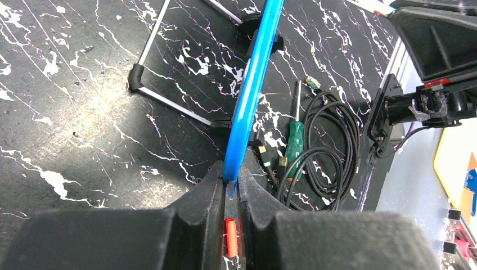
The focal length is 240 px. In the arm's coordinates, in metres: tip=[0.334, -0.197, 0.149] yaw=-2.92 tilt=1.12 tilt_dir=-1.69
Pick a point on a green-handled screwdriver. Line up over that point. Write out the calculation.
Green-handled screwdriver: at (293, 151)
Where the gripper would land: (160, 167)
Error right in the image ≈ 0.184 m
Error up in the image ≈ 0.024 m
Image right, in the arm's axes = (cos(yaw), sin(yaw)) = (cos(-2.92), sin(-2.92)) = (-0.976, -0.220)
Image up, in the arm's axes = (-sin(yaw), cos(yaw)) = (0.220, -0.976)
Move = error right * image right + error up * image up = 0.184 * (-0.976, -0.220) + 0.024 * (0.220, -0.976) = (-0.174, -0.064) m
Goal = tip + move = (0.334, -0.197) + (-0.174, -0.064) = (0.160, -0.261) m
Distance to move = sqrt((-0.174)^2 + (-0.064)^2) = 0.185 m
Lined up already (within 0.02 m)? 0.185 >= 0.02, so no
